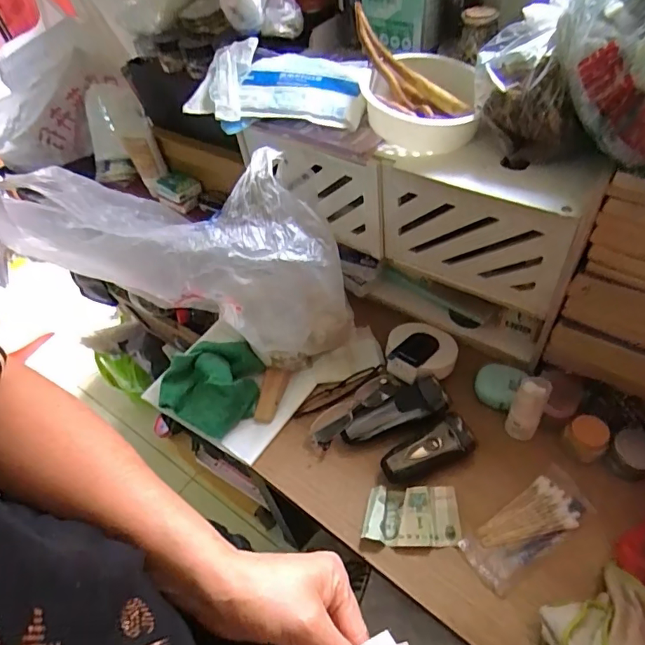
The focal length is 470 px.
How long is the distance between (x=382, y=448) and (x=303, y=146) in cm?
39.5

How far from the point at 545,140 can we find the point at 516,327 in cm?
25.2

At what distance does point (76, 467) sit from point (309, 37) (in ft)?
2.25

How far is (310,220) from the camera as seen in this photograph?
0.56m

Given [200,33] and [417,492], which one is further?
[200,33]

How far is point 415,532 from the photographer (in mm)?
514

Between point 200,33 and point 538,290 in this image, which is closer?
point 538,290

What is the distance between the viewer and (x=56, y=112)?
0.97 meters

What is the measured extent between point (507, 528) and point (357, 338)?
1.071ft

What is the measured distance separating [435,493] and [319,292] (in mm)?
277

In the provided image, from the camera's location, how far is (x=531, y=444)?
0.57 metres

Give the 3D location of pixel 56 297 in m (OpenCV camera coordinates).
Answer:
(-1.215, -0.112, 2.240)

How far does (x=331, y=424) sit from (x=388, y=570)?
0.19m

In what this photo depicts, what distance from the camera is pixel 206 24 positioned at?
74.1 centimetres

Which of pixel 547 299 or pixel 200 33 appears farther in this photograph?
pixel 200 33

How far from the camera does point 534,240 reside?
480 mm

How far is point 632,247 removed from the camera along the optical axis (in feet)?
1.50

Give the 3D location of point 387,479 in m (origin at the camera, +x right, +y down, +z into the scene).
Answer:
(0.080, 0.193, 0.569)

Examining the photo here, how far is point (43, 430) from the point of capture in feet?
1.05

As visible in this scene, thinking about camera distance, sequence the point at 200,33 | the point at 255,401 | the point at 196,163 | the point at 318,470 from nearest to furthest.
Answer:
the point at 318,470, the point at 255,401, the point at 200,33, the point at 196,163

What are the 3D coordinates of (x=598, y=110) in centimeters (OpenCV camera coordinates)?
(24.3, -18.6, 40.0)

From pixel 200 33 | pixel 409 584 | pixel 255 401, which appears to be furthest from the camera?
pixel 200 33

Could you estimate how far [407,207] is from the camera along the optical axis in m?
0.57
